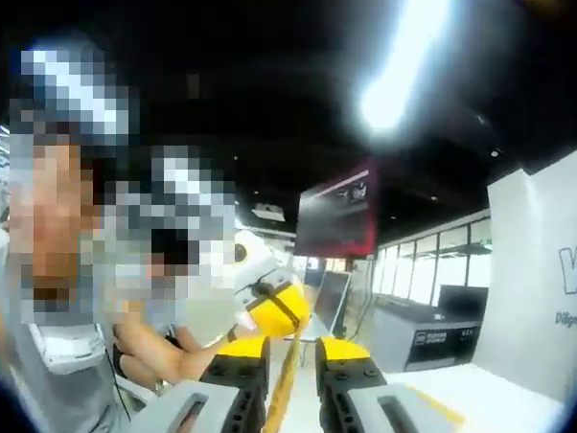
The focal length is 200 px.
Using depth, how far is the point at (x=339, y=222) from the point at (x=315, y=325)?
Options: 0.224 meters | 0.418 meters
0.418 meters

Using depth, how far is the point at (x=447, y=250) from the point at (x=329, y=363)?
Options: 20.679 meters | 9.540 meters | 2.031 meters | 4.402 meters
4.402 meters

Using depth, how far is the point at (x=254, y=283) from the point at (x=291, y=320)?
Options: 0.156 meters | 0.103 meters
0.103 meters

